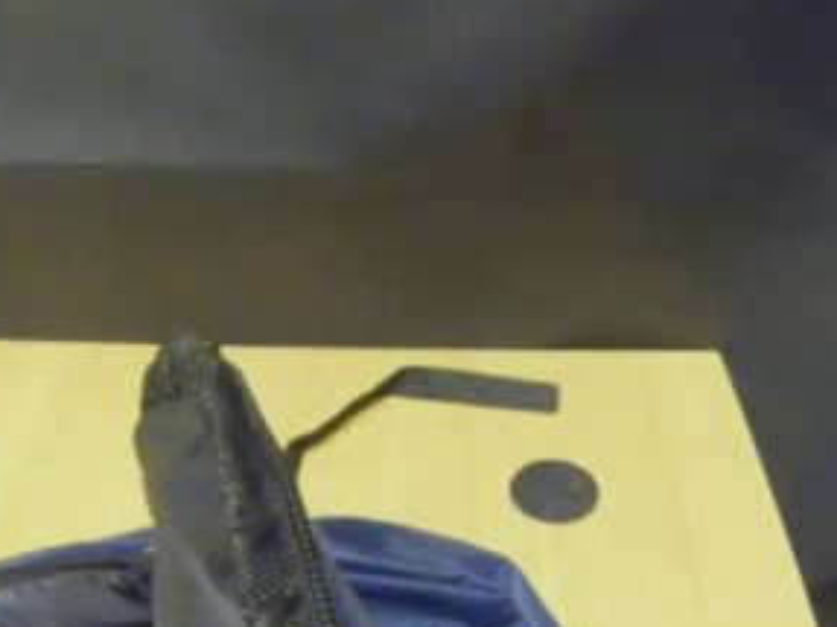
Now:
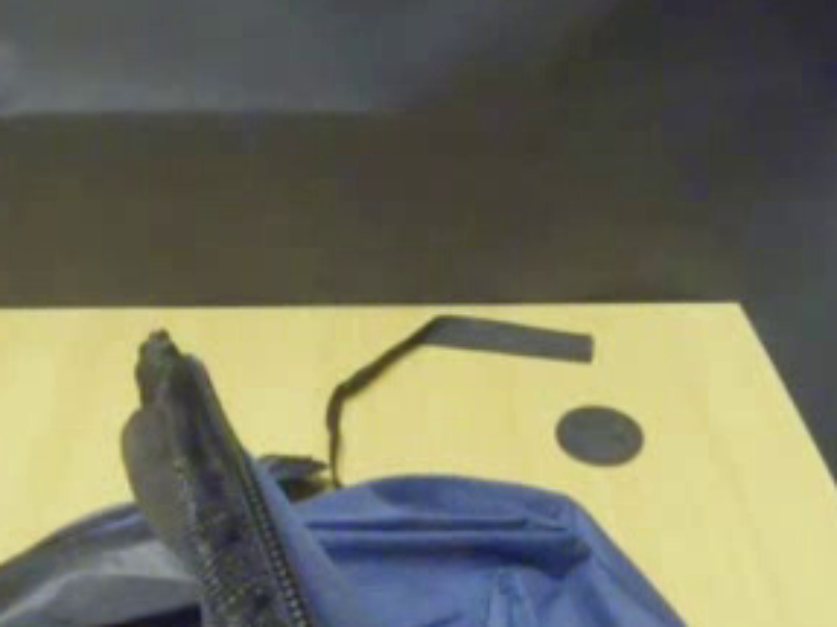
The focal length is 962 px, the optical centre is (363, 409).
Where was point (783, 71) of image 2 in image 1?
[755, 121]
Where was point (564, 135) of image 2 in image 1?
[528, 186]
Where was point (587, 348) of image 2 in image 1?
[553, 399]
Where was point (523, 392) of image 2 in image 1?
[482, 444]
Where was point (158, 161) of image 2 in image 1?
[131, 207]
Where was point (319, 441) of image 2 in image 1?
hidden
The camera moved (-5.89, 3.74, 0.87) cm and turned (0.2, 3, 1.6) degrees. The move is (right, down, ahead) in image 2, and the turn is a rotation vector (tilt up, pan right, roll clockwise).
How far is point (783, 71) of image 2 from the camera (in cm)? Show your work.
In image 1: (755, 121)
Lens distortion: too large to triangulate
Estimated depth ~ 52.3 cm
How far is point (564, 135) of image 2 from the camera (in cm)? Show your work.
In image 1: (528, 186)
Lens distortion: too large to triangulate
Estimated depth ~ 57.7 cm
